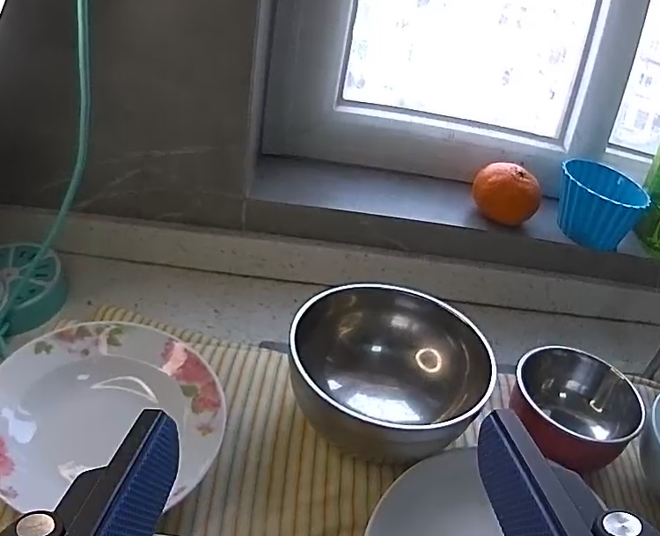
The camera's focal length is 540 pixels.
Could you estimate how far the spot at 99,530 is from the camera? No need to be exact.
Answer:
Somewhere near 7 cm.
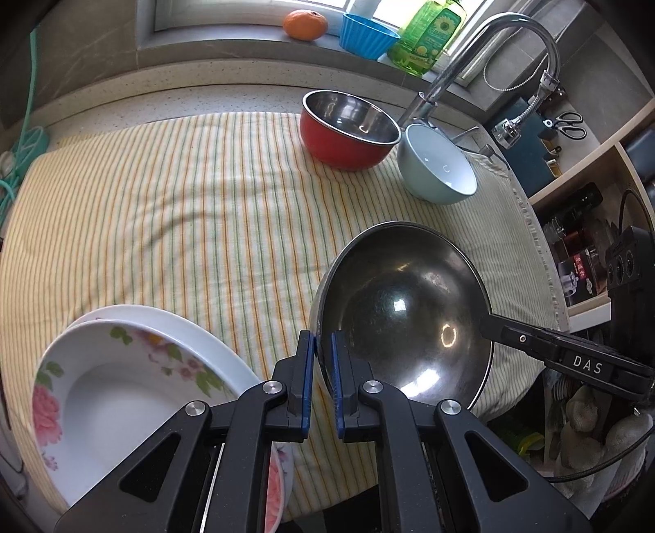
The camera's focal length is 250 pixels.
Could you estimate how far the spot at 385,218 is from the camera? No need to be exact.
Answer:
Somewhere near 26 cm.
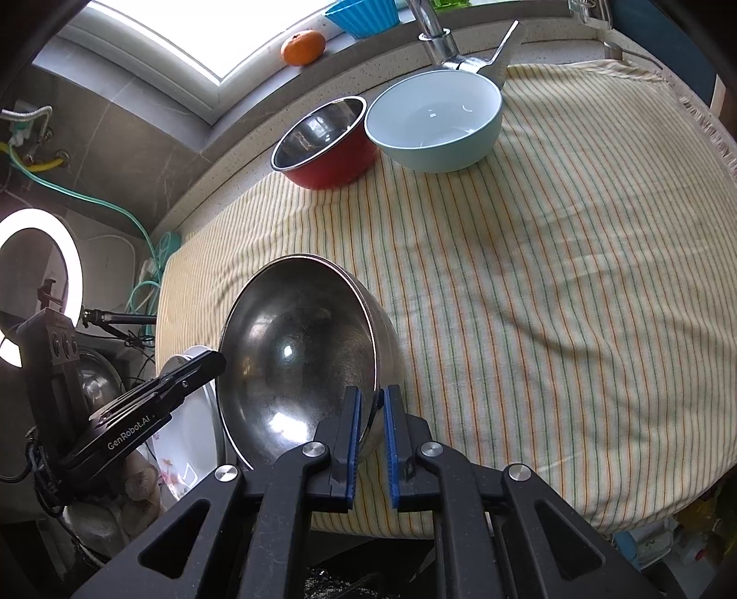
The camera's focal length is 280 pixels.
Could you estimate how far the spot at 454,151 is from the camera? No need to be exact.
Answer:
Somewhere near 16 cm.
